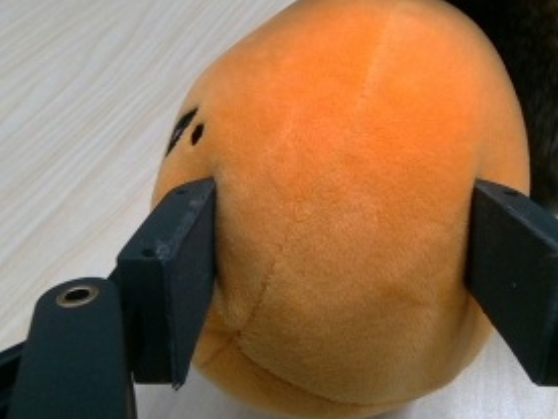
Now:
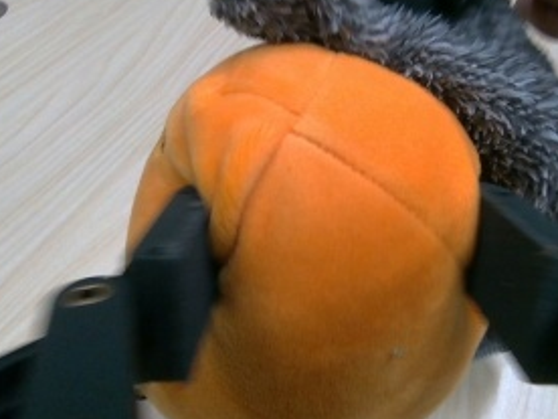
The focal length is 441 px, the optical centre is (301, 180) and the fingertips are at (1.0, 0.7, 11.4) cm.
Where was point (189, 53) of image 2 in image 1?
[176, 38]
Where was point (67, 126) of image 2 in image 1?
[52, 115]
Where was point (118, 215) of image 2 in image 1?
[113, 200]
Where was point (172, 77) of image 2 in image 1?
[160, 62]
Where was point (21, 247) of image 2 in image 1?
[8, 241]
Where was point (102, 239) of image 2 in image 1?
[97, 226]
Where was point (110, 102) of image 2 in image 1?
[96, 89]
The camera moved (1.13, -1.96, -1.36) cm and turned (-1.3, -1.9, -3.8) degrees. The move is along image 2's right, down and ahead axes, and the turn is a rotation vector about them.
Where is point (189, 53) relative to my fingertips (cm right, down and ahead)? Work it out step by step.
In image 1: (176, 38)
Lens distortion: small
Corrected for the turn = (176, 38) rotated by (1.3, 1.9, 3.8) degrees = (201, 21)
Disparity in y = 21 - 53 = -32 px
Pixels from centre = 21 - 180 = -159 px
Depth = (focal length × move down - pixels from centre × move ahead) / disparity = (441 × (-1.96) - (-159) × (-1.36)) / (-32) = (-864.36 - 216.24) / (-32) = -1080.6 / (-32) = 33.8 cm
Right of the camera = (x - centre x) × depth / focal length = (189 - 301) × 33.8 / 441 = -8.6 cm
Down from the camera = (y - centre y) × depth / focal length = (53 - 180) × 33.8 / 441 = -9.7 cm
From the fingertips = (right, down, depth) - fingertips = (-8.6, -9.7, 33.8) - (1.0, 0.7, 11.4) = (-9.6, -10.4, 22.4) cm
Between the fingers? no
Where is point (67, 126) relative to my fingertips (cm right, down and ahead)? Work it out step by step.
In image 1: (52, 115)
Lens distortion: small
Corrected for the turn = (52, 115) rotated by (1.3, 1.9, 3.8) degrees = (75, 90)
Disparity in y = 90 - 126 = -36 px
Pixels from centre = 90 - 180 = -90 px
Depth = (focal length × move down - pixels from centre × move ahead) / disparity = (441 × (-1.96) - (-90) × (-1.36)) / (-36) = (-864.36 - 122.4) / (-36) = -986.76 / (-36) = 27.4 cm
Right of the camera ≈ -14.7 cm
Down from the camera ≈ -3.4 cm
From the fingertips = (right, down, depth) - fingertips = (-14.7, -3.4, 27.4) - (1.0, 0.7, 11.4) = (-15.7, -4.1, 16.0) cm
Between the fingers? no
